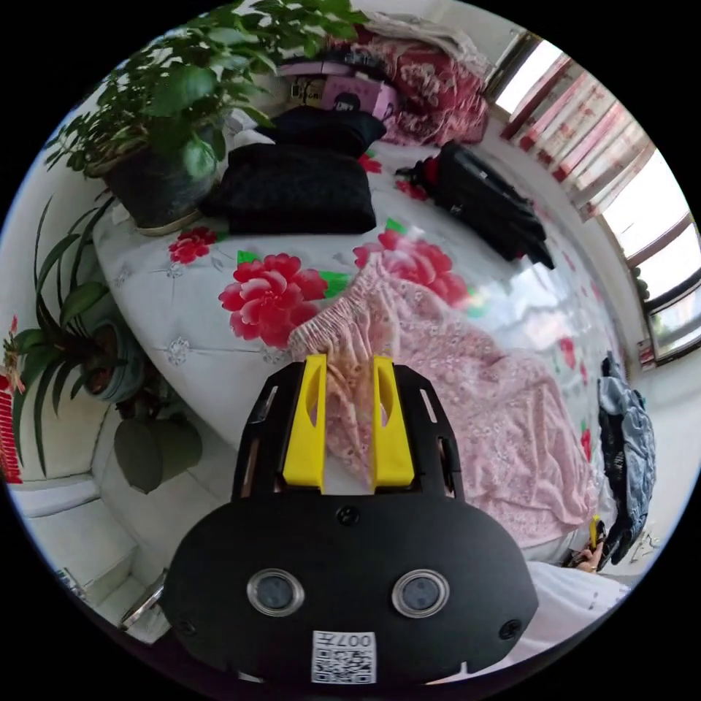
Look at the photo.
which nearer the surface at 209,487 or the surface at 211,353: The surface at 211,353.
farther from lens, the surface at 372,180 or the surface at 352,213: The surface at 372,180.
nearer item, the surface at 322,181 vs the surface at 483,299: The surface at 322,181.
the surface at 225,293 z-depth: 0.215 m.
